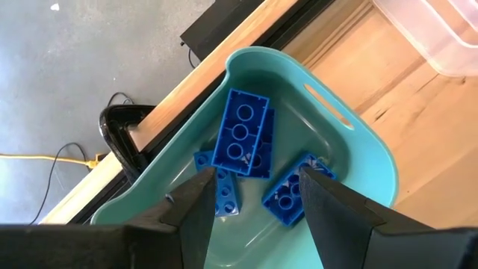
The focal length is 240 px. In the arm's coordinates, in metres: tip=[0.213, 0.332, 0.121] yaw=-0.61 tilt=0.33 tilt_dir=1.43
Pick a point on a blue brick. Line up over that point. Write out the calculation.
Blue brick: pixel (228, 202)
Going straight down, the gripper lands at: (271, 151)
Gap right in the picture ≈ -0.039 m
Gap up in the picture ≈ -0.048 m
Picture right, in the arm's axes = (cos(yaw), sin(yaw)) = (cos(-0.61), sin(-0.61)) = (0.820, -0.573)
Picture up, in the arm's axes = (-sin(yaw), cos(yaw)) = (0.573, 0.820)
Move = gap right * picture right + gap up * picture up = -0.039 * (0.820, -0.573) + (-0.048) * (0.573, 0.820) = (-0.059, -0.017) m
Target = tip + move = (0.213, 0.332) + (-0.059, -0.017) = (0.154, 0.315) m
Length of the move = sqrt((-0.059)^2 + (-0.017)^2) = 0.061 m
Lined up to begin with (within 0.02 m)? 0.061 >= 0.02, so no
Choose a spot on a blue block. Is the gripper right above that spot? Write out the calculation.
Blue block: pixel (246, 104)
Going straight down, the gripper lands at: (271, 151)
Gap right in the picture ≈ -0.018 m
Gap up in the picture ≈ 0.040 m
Picture right, in the arm's axes = (cos(yaw), sin(yaw)) = (cos(-0.61), sin(-0.61)) = (0.820, -0.573)
Picture up, in the arm's axes = (-sin(yaw), cos(yaw)) = (0.573, 0.820)
Move = gap right * picture right + gap up * picture up = -0.018 * (0.820, -0.573) + 0.040 * (0.573, 0.820) = (0.008, 0.043) m
Target = tip + move = (0.213, 0.332) + (0.008, 0.043) = (0.221, 0.375) m
Length of the move = sqrt(0.008^2 + 0.043^2) = 0.044 m
Lined up (within 0.02 m)? 0.044 >= 0.02, so no
